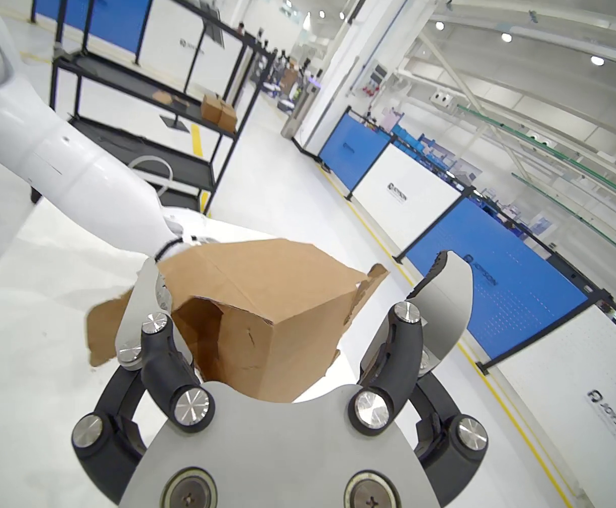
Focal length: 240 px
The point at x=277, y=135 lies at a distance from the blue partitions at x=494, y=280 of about 3.67 m.
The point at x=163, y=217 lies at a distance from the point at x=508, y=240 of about 2.82 m.
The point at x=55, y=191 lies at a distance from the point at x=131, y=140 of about 1.31 m.
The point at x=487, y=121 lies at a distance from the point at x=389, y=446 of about 5.51 m.
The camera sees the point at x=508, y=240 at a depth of 2.28 m.
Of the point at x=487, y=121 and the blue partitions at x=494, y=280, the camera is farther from the point at x=487, y=121.
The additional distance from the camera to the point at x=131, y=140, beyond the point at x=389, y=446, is 1.16 m.
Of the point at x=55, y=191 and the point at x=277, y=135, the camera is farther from the point at x=277, y=135.
